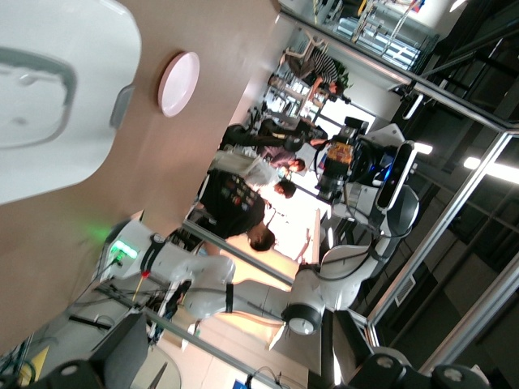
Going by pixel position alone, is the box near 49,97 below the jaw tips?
no
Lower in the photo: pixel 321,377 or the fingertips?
pixel 321,377
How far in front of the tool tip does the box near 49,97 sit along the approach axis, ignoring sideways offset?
approximately 17.2 centimeters
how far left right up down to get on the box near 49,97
21.1 centimeters left, 15.2 centimeters up
